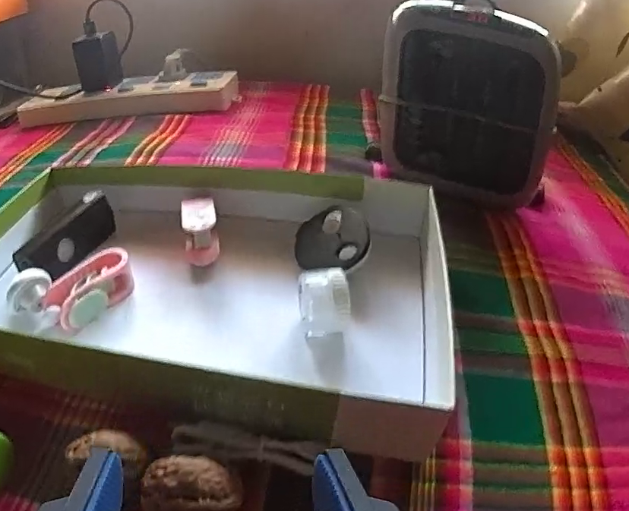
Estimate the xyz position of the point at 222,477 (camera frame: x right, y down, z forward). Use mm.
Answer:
(-26, 66, 127)

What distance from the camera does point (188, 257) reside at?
0.238m

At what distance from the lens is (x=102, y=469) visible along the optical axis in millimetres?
89

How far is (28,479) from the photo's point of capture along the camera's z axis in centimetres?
13.7

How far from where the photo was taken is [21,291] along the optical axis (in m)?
0.192

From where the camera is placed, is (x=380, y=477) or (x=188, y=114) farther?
(x=188, y=114)

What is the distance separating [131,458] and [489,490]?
130mm

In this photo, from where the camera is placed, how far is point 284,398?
14.5cm

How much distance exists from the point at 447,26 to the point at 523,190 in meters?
0.114

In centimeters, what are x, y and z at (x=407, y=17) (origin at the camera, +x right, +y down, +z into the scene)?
(6.6, -15.3, 27.1)

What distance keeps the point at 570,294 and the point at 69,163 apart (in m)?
0.393

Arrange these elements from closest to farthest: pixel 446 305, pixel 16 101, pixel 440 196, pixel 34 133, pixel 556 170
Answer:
pixel 446 305, pixel 440 196, pixel 556 170, pixel 34 133, pixel 16 101

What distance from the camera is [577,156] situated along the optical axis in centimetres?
45.3

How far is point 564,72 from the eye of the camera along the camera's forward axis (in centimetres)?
46.8

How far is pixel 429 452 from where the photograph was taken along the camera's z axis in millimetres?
152

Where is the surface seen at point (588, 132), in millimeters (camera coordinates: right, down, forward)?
(338, -161, 487)

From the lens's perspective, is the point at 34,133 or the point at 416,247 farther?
the point at 34,133

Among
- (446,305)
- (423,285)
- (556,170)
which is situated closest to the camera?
(446,305)

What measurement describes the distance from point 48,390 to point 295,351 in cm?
11.0

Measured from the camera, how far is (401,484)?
0.152 m

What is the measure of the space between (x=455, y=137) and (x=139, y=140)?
0.268 metres

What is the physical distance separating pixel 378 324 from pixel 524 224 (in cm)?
16.2
